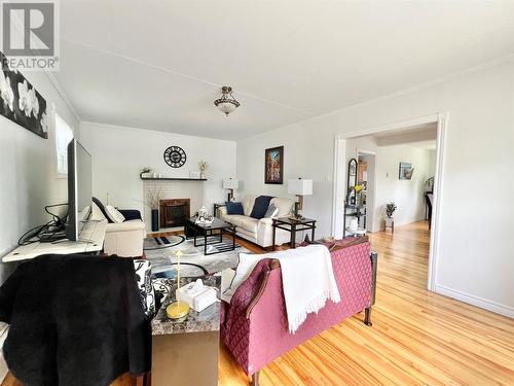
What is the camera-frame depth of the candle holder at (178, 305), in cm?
97.9
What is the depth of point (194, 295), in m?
1.056
